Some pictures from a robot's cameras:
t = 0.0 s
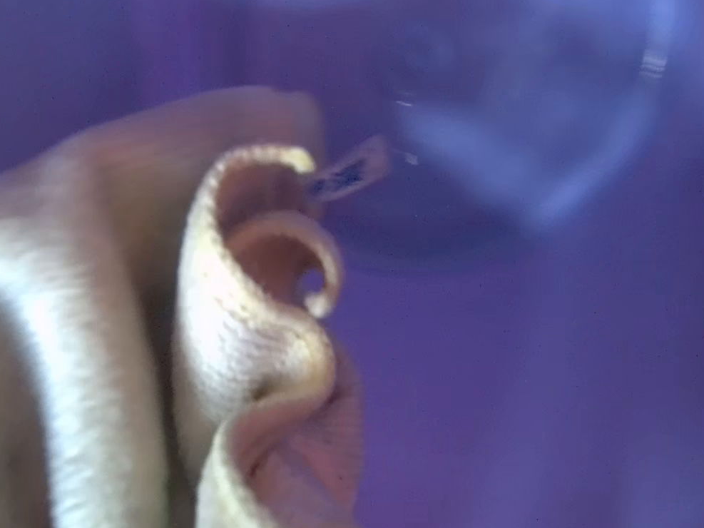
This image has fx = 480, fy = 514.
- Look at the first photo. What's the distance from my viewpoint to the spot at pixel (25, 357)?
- I'd estimate 72 millimetres.
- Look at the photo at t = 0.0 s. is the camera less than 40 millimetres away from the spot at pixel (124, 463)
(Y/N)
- N
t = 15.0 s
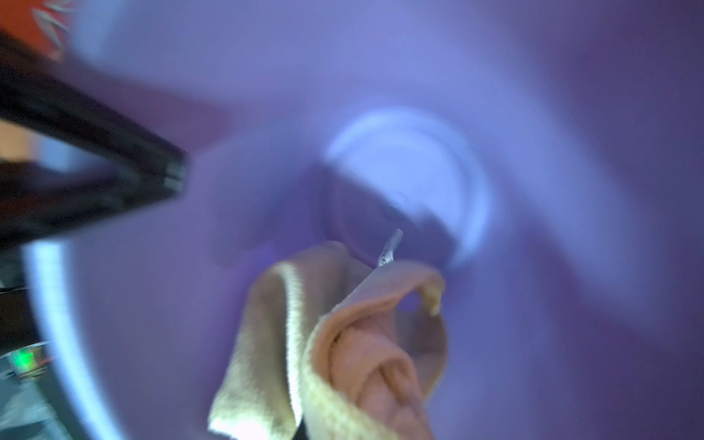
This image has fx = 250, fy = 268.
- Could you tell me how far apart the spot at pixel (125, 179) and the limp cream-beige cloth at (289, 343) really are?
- About 81 millimetres, straight-line.
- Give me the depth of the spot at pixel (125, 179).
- 69 millimetres, roughly.
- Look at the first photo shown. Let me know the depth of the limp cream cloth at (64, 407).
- Roughly 73 millimetres.
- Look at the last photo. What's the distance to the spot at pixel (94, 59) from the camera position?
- Its depth is about 62 millimetres.
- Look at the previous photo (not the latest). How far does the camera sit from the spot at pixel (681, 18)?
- 162 millimetres, roughly.
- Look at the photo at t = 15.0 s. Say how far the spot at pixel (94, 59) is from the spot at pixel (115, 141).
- roughly 19 millimetres
